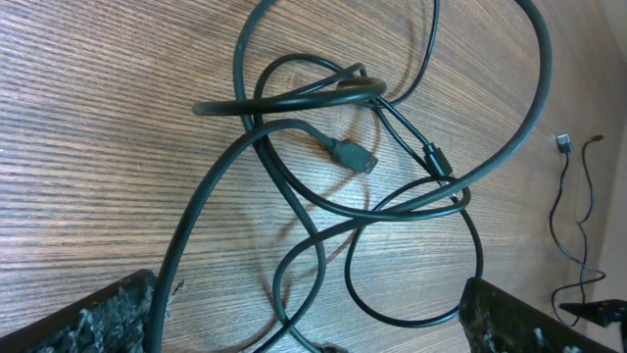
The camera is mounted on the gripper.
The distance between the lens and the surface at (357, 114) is 0.199 m.
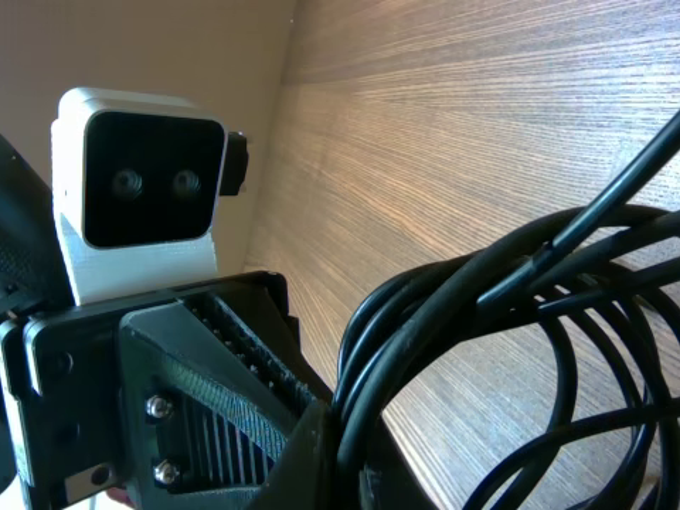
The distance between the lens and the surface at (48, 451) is 0.132 m.
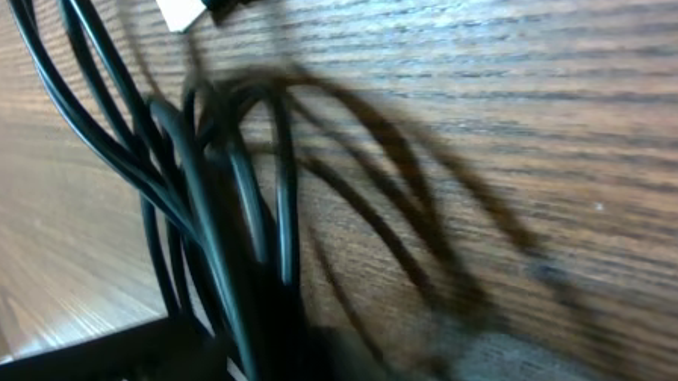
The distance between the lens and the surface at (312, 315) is 0.128 m.
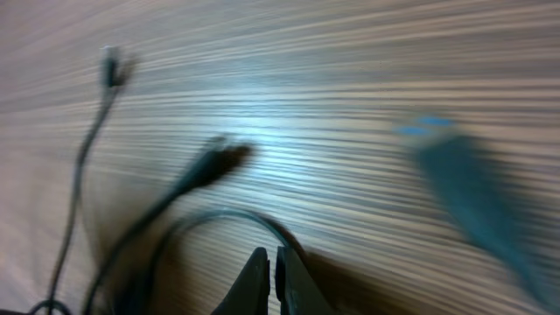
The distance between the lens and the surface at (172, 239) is 0.129 m.
